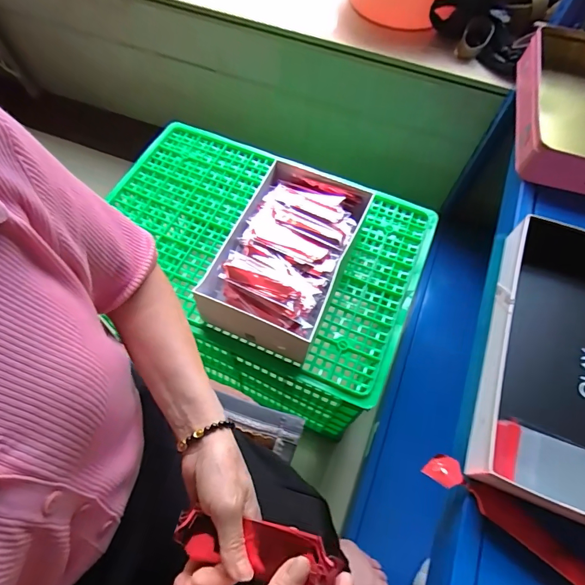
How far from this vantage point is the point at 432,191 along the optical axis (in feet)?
4.05

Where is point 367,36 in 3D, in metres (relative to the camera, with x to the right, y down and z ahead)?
(0.214, -0.730, 1.130)

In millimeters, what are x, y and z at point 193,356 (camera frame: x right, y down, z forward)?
(-96, 62, 377)

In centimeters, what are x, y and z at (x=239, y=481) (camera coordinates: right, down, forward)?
(-4.4, 15.7, 32.3)

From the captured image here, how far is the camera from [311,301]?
0.64 metres

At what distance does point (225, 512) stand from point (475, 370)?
13.87 inches

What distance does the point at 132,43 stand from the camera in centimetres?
127.0

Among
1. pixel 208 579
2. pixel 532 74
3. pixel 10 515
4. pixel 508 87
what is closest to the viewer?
pixel 10 515

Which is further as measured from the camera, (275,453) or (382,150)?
(382,150)

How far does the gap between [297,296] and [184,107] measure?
1102 millimetres

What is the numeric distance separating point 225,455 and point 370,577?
1.813 ft

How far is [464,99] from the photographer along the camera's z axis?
96.4cm

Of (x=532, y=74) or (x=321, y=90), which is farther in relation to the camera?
(x=321, y=90)

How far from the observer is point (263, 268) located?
65.3 centimetres

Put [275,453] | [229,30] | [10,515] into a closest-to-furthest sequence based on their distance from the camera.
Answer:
[10,515] < [275,453] < [229,30]

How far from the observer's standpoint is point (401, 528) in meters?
0.77

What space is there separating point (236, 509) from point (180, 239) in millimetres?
592

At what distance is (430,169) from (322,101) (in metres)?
0.38

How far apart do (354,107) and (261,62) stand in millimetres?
302

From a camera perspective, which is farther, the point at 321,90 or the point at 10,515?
the point at 321,90

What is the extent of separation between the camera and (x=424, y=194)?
1.26 metres

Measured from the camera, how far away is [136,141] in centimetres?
150.5

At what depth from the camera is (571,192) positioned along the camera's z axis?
0.56 m
